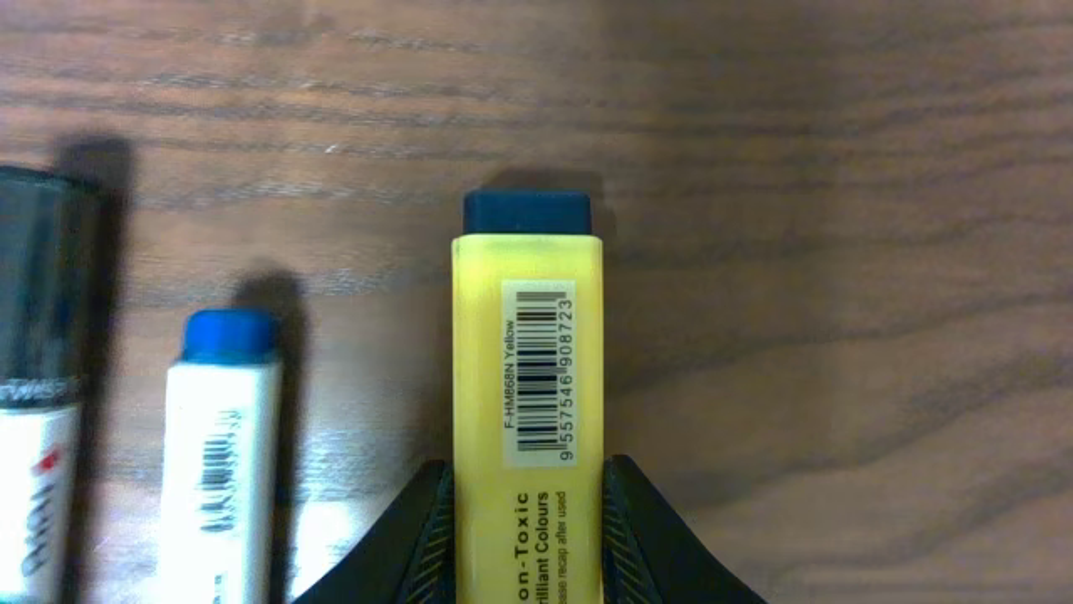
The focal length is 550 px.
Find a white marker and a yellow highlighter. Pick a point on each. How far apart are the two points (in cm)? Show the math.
White marker: pixel (225, 371), depth ~ 8.5 cm
Yellow highlighter: pixel (527, 254), depth ~ 8.6 cm
Difference across the image ~ 5.1 cm
Depth difference = 8.6 - 8.5 = 0.1 cm
Straight-line distance = sqrt(difference across the image**2 + depth difference**2) = sqrt(5.1**2 + 0.1**2) = 5.1 cm
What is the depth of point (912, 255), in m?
0.112
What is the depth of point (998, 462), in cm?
11.3
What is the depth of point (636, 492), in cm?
8.0
